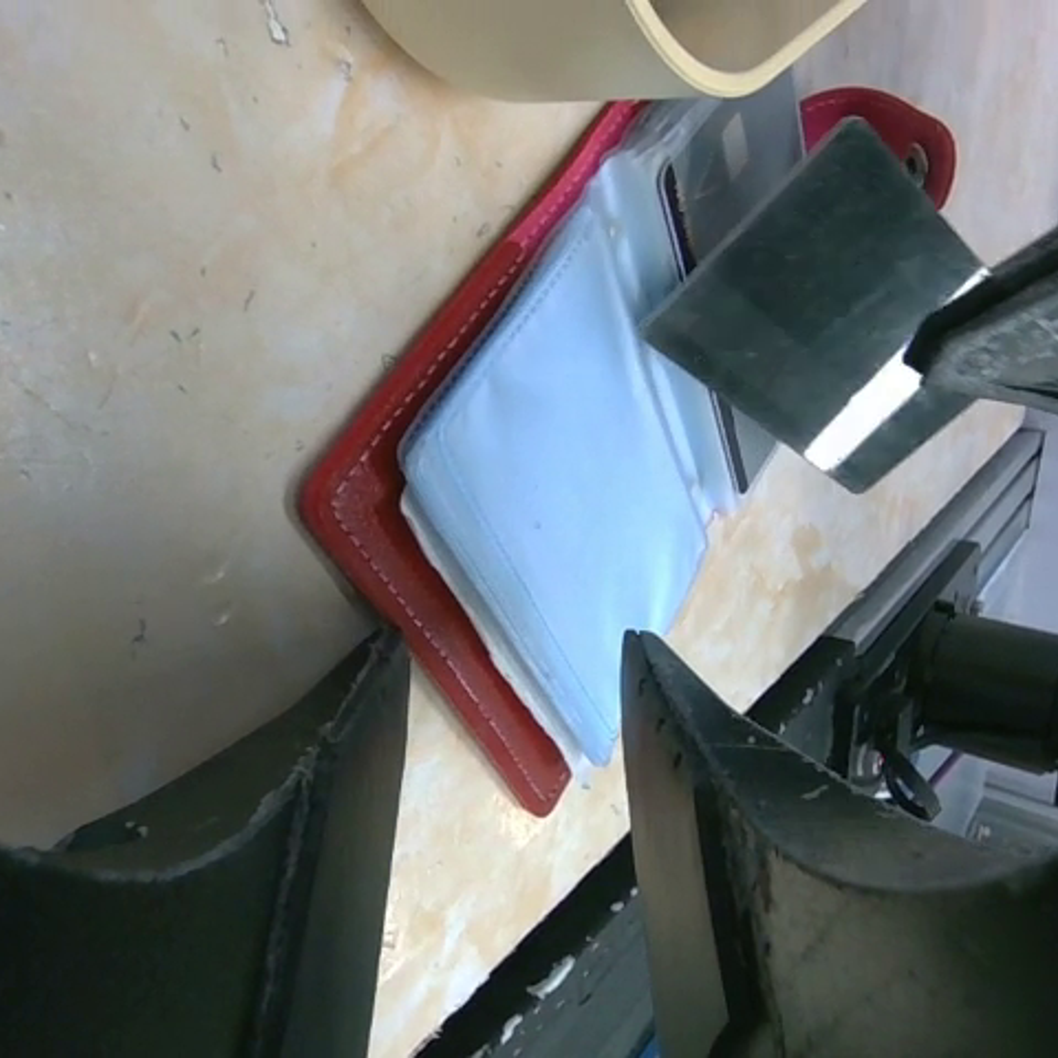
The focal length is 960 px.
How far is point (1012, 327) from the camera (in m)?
0.199
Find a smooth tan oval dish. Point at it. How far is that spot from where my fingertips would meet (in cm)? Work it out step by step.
Where the fingertips would meet: pixel (509, 653), depth ≈ 14.9 cm
Smooth tan oval dish: pixel (516, 49), depth ≈ 11.2 cm
Ahead = object depth − fingertip depth = 11.2 − 14.9 = -3.7 cm
Right of the fingertips ≈ 0.1 cm
Down from the fingertips ≈ -7.6 cm
Total distance = √(ahead² + right² + down²) = √((-3.7)² + 0.1² + (-7.6)²) = 8.5 cm
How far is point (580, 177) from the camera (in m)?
0.165
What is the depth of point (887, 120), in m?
0.215
